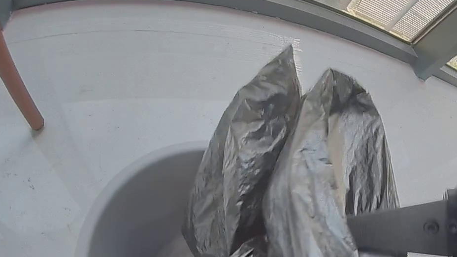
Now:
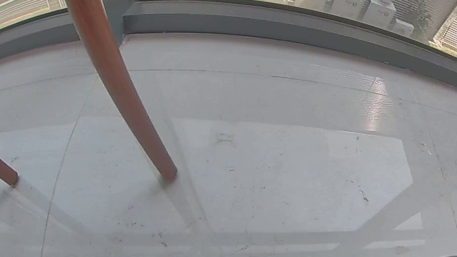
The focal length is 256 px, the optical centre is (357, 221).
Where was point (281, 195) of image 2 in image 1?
[134, 132]
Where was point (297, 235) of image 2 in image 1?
hidden
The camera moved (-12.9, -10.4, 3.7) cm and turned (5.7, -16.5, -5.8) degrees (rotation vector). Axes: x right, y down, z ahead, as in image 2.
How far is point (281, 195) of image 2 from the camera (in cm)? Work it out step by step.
Match in image 1: (134, 132)
Lens distortion: too large to triangulate
Estimated depth ≈ 41.3 cm
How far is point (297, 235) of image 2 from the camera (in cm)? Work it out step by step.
Match in image 1: hidden, so can't triangulate
Estimated depth ≈ 40.3 cm
